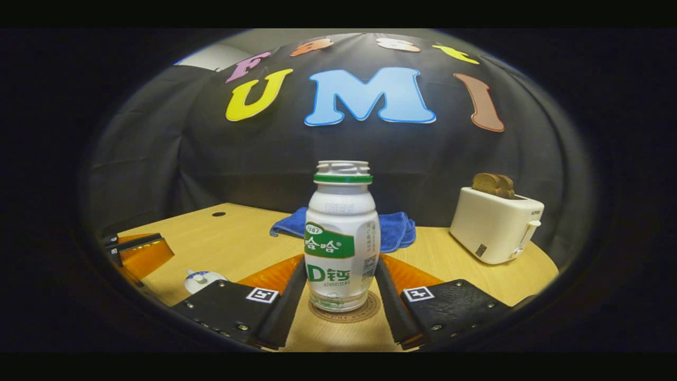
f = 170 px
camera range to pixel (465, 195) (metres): 0.292
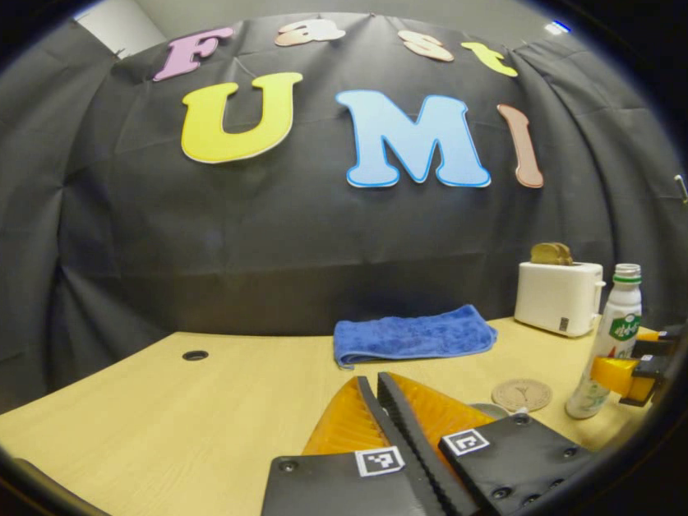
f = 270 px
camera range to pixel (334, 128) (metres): 0.592
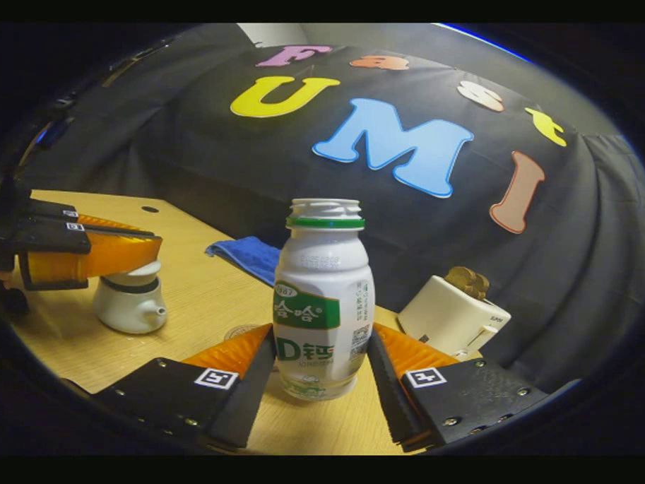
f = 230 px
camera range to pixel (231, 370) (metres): 0.082
